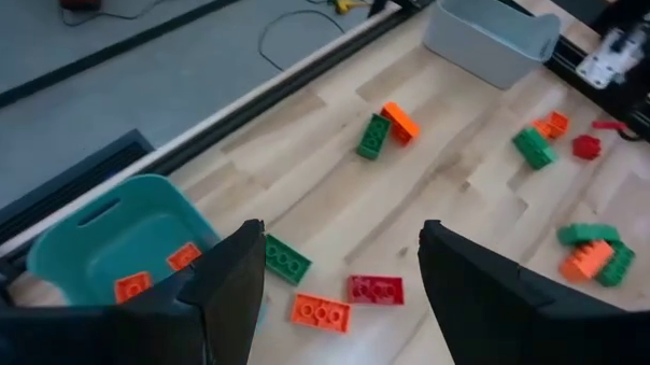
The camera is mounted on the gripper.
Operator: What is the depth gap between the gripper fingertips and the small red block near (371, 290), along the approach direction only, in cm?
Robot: 24 centimeters
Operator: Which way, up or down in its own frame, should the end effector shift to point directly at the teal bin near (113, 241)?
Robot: Down
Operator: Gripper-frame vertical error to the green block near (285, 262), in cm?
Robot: Down by 18 centimeters
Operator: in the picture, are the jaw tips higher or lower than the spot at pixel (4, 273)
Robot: Higher
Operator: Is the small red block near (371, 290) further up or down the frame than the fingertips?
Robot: Down
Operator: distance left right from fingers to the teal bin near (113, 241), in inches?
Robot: Left by 9 inches
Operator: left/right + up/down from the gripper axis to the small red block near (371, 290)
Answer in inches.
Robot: Right by 2 inches, then down by 8 inches
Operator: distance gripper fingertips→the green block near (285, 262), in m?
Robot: 0.31 meters
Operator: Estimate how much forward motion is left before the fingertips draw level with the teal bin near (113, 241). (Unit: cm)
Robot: 25 centimeters
